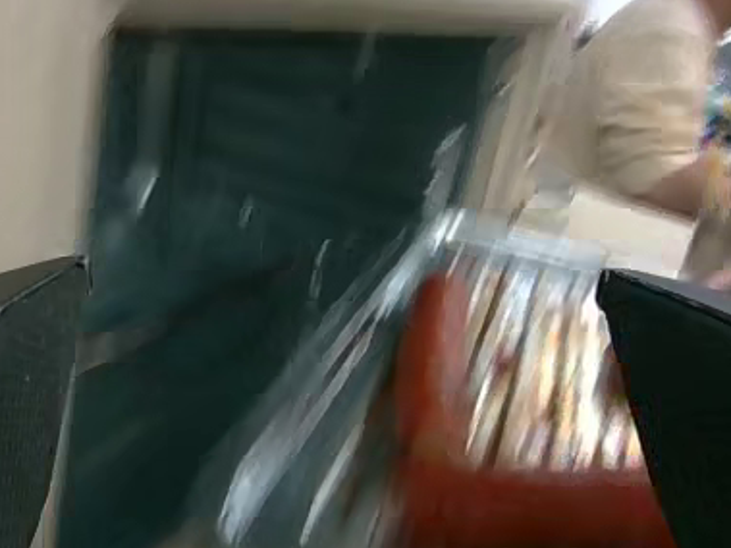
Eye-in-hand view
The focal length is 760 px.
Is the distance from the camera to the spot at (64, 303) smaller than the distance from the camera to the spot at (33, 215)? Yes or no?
yes
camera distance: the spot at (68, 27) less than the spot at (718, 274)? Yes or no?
yes
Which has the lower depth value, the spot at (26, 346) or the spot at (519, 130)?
The spot at (26, 346), it seems.
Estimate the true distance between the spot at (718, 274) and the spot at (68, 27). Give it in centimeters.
~67.1 cm
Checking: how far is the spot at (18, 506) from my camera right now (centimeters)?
I'd say 7.5 cm.
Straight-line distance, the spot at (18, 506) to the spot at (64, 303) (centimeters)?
~2.6 cm
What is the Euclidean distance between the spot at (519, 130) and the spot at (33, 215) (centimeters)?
Estimated: 32.4 cm.
